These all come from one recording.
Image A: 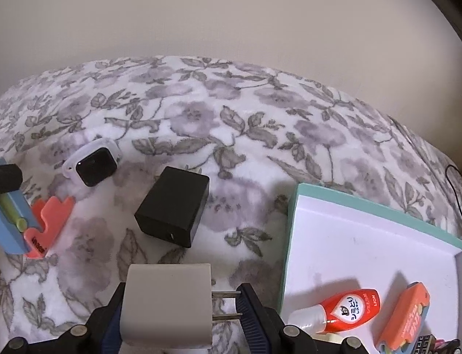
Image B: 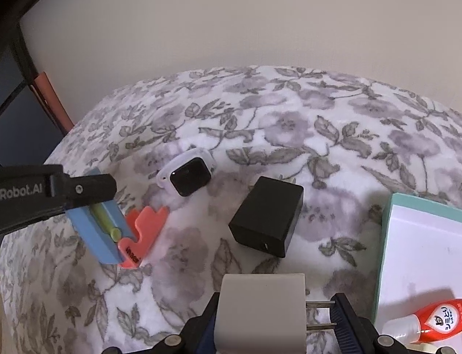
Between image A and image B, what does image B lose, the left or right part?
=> right
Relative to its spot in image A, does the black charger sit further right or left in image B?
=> right
